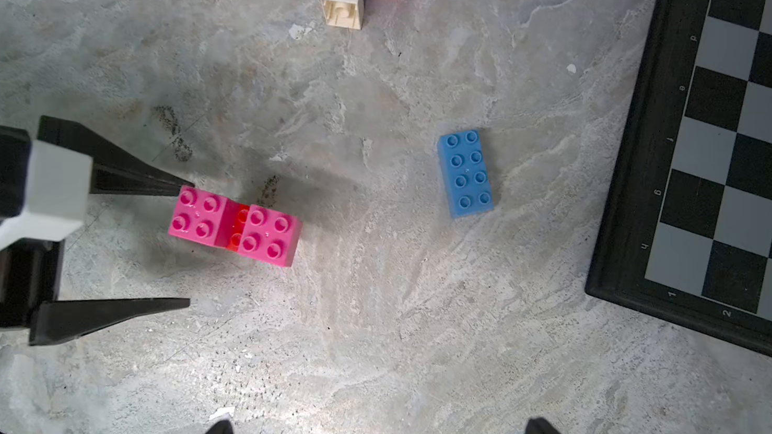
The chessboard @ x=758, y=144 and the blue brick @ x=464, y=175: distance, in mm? 220mm.
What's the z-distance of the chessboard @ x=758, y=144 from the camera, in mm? 266mm.
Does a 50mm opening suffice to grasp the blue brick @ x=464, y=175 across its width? Yep.
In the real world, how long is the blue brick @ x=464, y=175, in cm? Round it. 6cm.
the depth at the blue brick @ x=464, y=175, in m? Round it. 0.28m.
